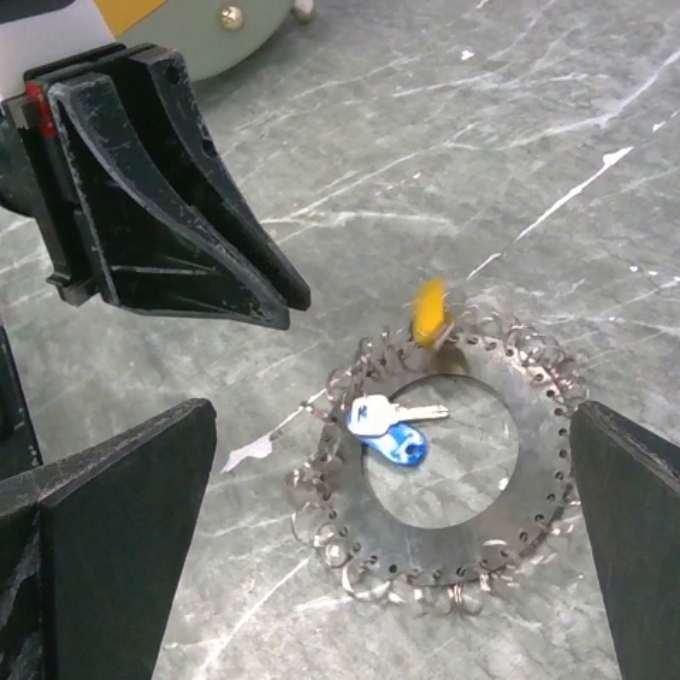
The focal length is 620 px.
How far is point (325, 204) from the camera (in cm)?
45.8
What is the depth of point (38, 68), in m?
0.23
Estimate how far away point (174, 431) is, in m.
0.12
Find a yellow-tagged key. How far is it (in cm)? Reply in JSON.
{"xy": [432, 293], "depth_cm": 35.5}
